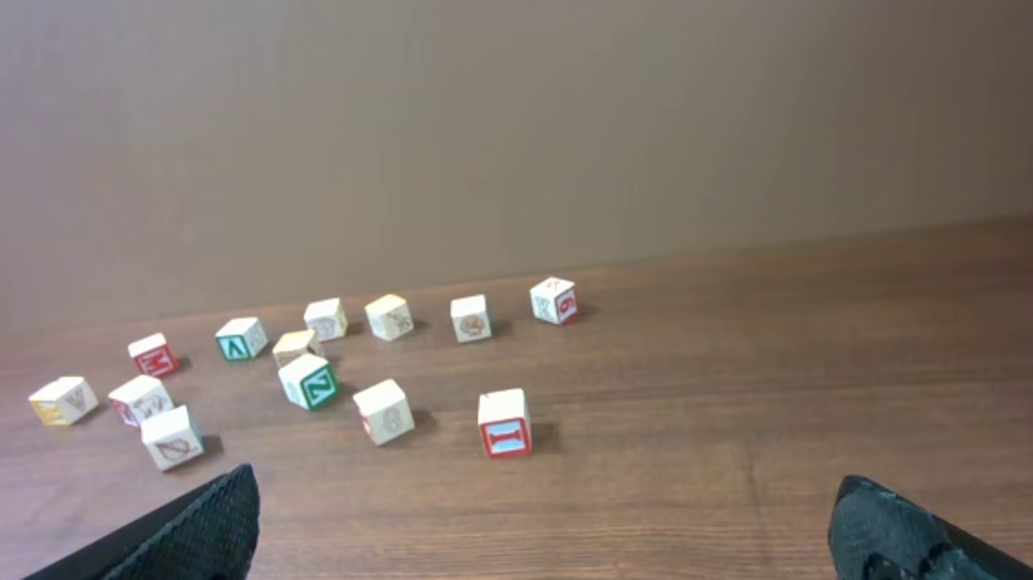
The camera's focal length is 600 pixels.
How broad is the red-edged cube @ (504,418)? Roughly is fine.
3 cm
